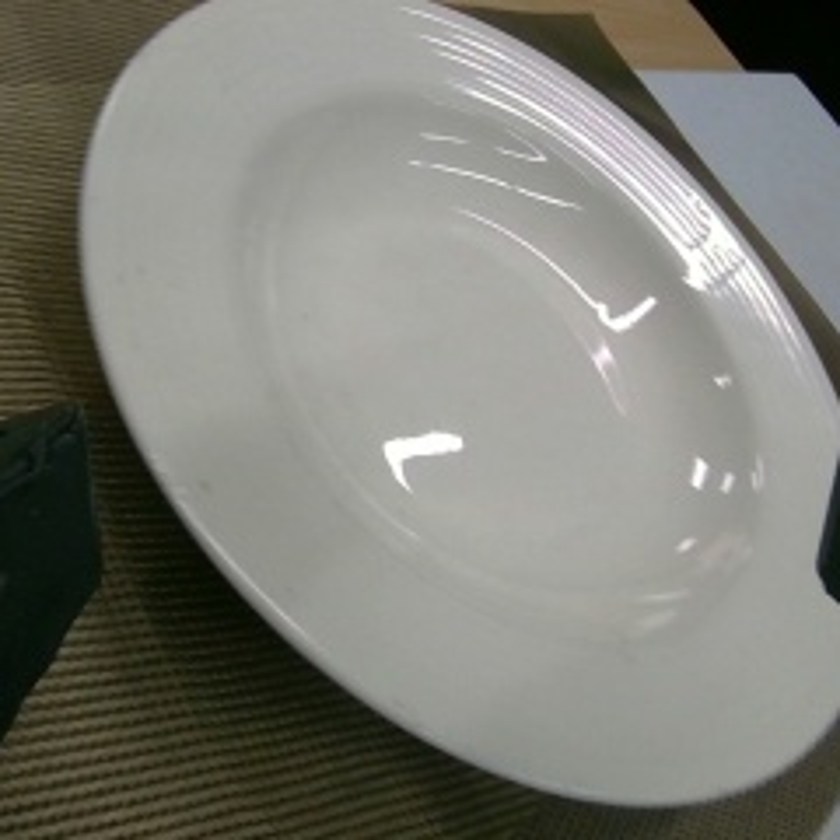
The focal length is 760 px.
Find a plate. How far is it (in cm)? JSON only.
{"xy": [474, 390], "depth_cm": 20.2}
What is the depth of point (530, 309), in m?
0.226
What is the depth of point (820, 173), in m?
0.420
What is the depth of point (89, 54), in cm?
20.2
